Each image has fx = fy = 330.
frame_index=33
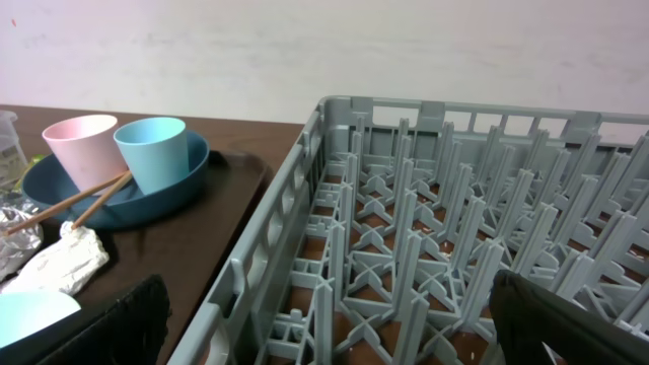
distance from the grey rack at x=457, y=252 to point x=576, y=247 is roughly 15 centimeters
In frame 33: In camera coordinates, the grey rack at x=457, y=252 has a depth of 30 centimeters.
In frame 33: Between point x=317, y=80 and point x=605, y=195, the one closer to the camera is point x=605, y=195.
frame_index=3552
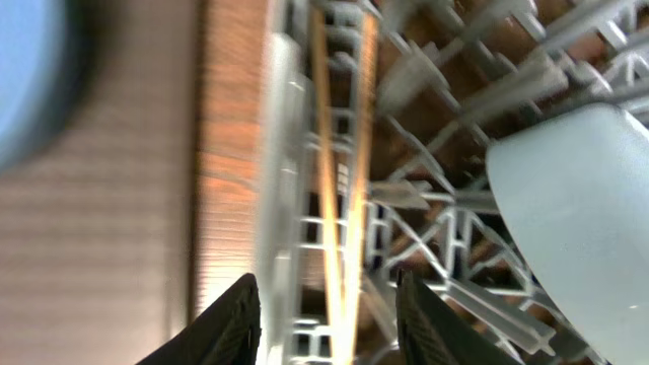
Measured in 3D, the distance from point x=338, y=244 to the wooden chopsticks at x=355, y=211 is 2 centimeters.
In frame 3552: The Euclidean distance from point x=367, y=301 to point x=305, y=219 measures 7 centimeters.
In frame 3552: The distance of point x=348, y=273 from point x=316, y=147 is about 8 centimeters.
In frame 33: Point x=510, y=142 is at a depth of 41 centimeters.
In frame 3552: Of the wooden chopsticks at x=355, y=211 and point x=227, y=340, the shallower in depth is point x=227, y=340.
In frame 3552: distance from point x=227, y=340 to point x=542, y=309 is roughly 22 centimeters
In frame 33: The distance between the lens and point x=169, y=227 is 36 centimeters.
